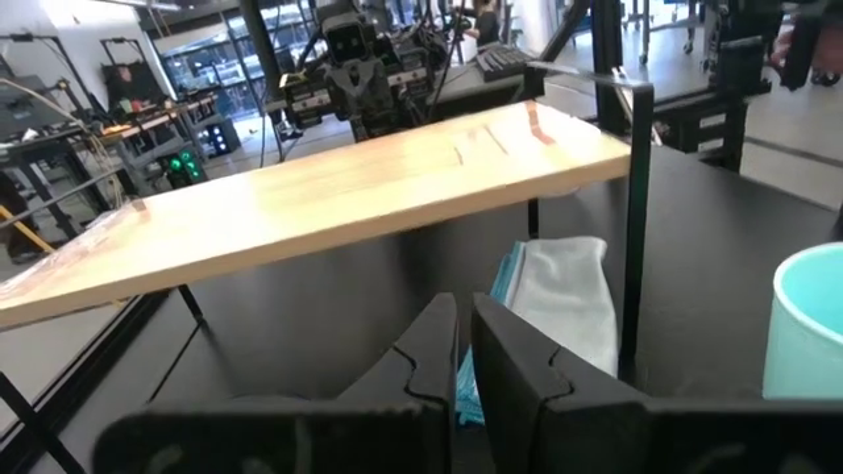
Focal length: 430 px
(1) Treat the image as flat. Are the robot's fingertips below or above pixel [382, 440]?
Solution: The robot's fingertips appear above pixel [382, 440] in the image.
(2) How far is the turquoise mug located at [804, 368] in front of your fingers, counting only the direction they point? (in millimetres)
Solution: Around 51 mm to go.
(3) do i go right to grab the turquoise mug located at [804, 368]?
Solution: yep
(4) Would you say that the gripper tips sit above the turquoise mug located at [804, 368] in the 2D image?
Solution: Yep.
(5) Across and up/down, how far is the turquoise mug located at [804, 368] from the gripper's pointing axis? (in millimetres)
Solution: Move the gripper 147 mm to the right and 54 mm down.
